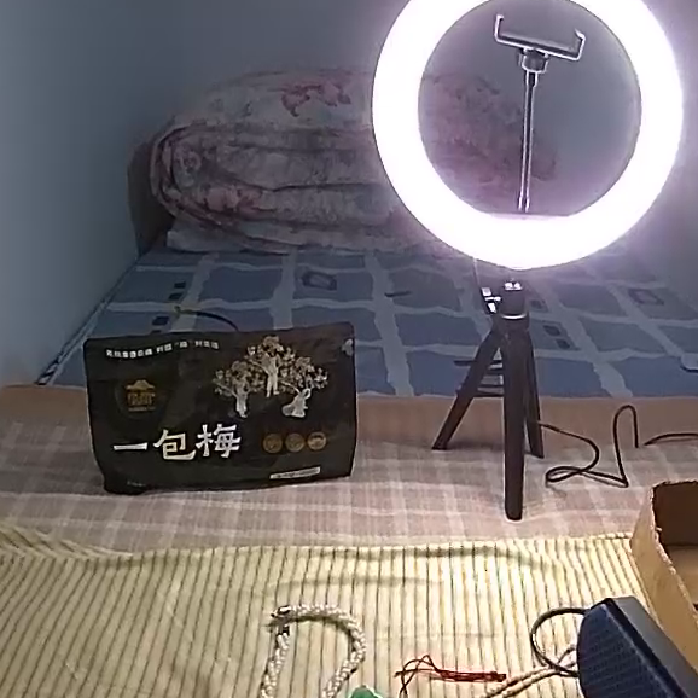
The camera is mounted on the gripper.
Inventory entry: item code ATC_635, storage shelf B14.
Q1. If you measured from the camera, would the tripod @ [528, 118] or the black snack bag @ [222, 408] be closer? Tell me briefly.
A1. The nearer one is the tripod.

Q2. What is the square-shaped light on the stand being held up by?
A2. The light is actually ring-shaped, and it is held up by a black tripod.

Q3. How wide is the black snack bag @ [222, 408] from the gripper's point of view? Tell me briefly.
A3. Just about 14.2 cm.

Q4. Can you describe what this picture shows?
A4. A lit ring light on a black tripod stands beside a black package with Chinese writing, with rolled-up floral bedding behind them and a beaded strand, red cord and dark blue object in front.

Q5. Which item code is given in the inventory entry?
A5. ATC_635

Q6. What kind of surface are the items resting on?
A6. They are resting on a bed covered with patterned fabrics, including checked and striped ones.

